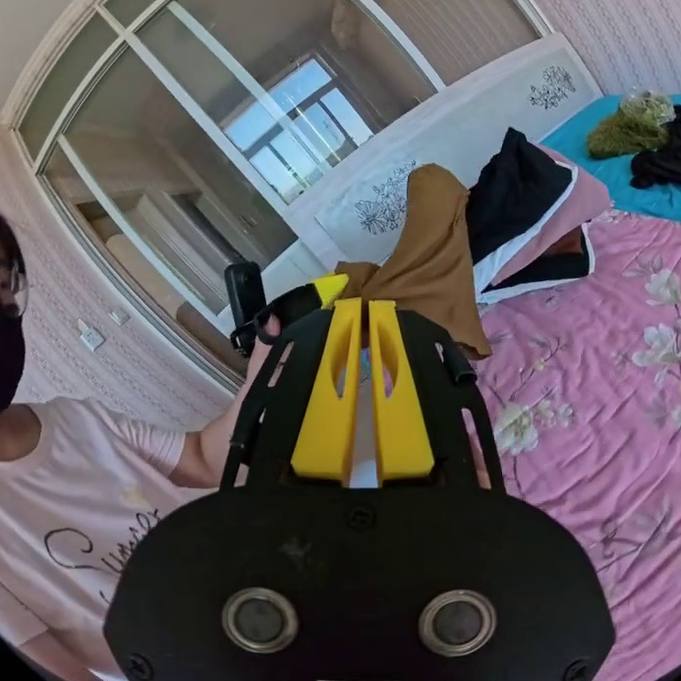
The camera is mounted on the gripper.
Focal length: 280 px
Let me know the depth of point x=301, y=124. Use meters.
Roughly 0.998 metres
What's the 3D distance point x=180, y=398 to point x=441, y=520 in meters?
Roughly 1.581 metres
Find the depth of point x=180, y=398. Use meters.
Roughly 1.340 metres
